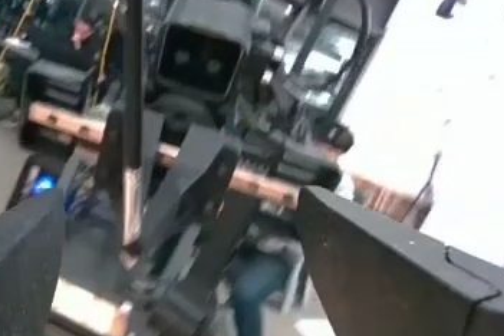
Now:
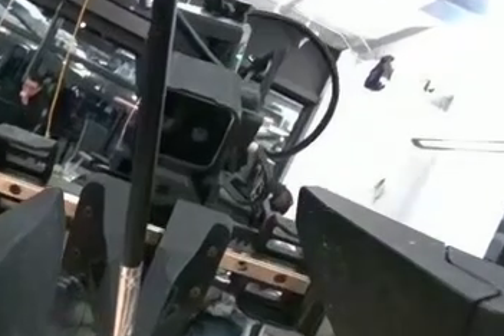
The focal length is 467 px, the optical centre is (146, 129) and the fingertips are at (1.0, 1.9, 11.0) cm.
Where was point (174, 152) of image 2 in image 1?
[194, 83]
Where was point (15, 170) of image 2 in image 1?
[52, 103]
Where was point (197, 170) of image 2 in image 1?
[213, 99]
